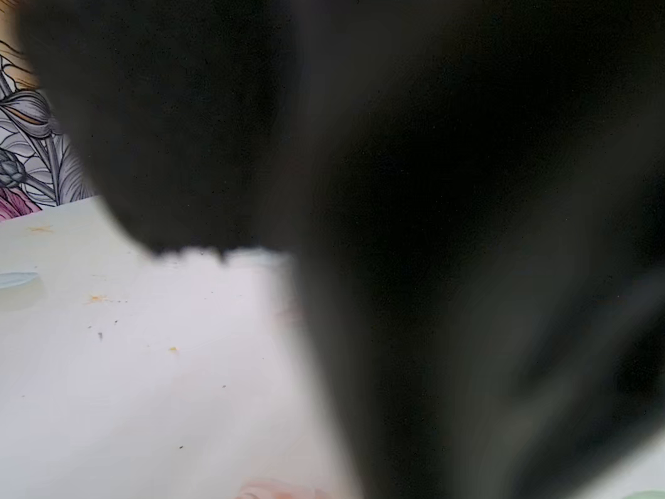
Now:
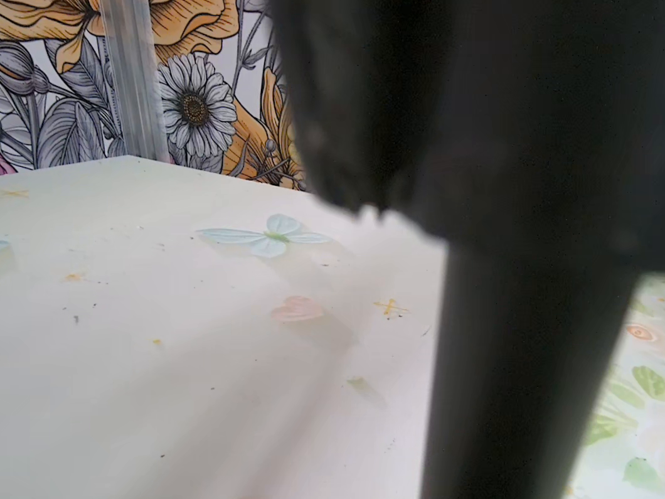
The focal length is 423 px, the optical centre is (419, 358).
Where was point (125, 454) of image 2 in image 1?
[148, 448]
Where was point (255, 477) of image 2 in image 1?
[264, 461]
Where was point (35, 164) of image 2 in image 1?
[57, 200]
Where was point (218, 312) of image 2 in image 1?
[228, 318]
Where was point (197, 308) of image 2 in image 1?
[209, 317]
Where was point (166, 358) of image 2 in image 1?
[182, 363]
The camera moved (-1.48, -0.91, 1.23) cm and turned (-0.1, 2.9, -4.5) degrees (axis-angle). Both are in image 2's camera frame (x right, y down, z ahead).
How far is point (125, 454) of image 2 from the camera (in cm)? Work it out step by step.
Same point in image 1: (148, 448)
Lens distortion: small
With the camera's turn undone = (148, 448) rotated by (0.1, -2.9, 4.5) degrees = (110, 427)
Parallax in y = 427 − 454 = -27 px
Pixels from centre = 427 − 358 = 69 px
Depth = (focal length × move down − pixels from centre × move ahead) / parallax = (423 × (-0.91) − 69 × 1.23) / (-27) = (-384.93 − 84.87) / (-27) = -469.8 / (-27) = 17.4 cm
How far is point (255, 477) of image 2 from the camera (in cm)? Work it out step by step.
Same point in image 1: (264, 461)
Lens distortion: small, but non-square pixels can throw off triangulation
Depth by eye ≈ 17.3 cm
